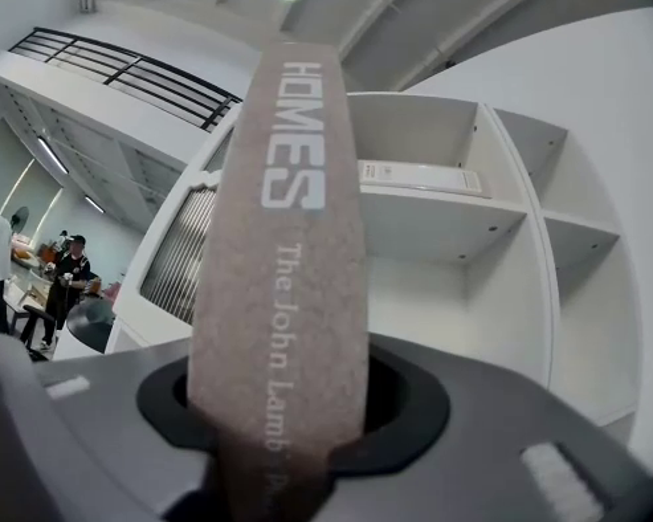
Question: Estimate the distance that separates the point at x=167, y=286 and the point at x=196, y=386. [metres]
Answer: 0.325 metres.

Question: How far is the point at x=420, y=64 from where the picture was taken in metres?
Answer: 2.541 metres.

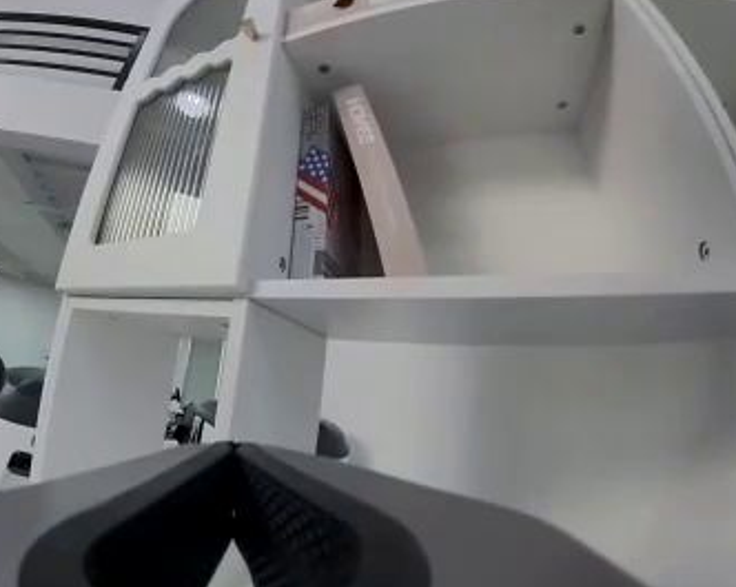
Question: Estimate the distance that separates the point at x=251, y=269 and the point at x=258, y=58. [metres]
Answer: 0.257 metres.

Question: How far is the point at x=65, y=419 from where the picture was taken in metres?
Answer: 0.288 metres.

